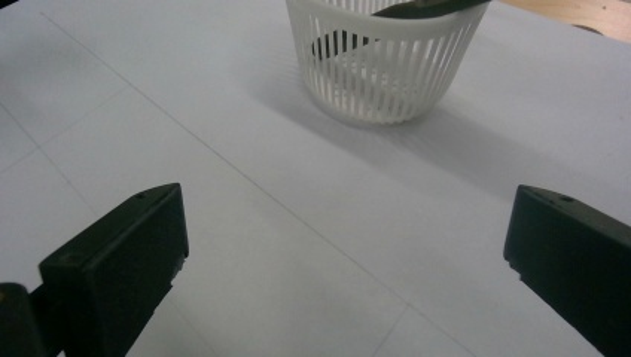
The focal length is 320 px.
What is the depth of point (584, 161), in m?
0.224
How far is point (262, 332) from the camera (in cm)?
18.6
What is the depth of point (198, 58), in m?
0.314
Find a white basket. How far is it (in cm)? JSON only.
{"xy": [377, 82], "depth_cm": 21.0}
